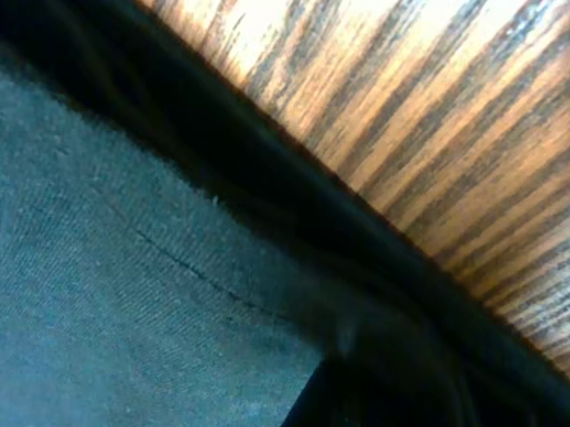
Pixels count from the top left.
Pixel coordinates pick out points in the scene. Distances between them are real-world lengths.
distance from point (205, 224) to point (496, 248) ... 4.3 centimeters
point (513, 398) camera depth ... 7.7 centimeters
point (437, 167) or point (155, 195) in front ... point (437, 167)
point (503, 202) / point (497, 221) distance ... 0.3 centimeters
